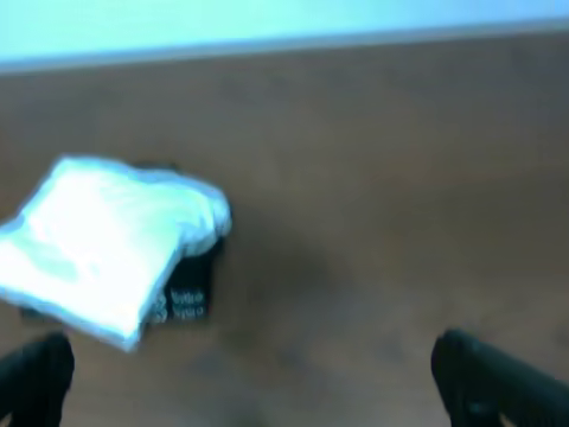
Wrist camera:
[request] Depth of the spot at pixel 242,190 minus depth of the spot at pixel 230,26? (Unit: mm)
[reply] My estimate is -144 mm.
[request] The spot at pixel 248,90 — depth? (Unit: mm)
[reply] Looks like 663 mm.
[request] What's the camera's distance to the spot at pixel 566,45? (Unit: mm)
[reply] It's 738 mm away.
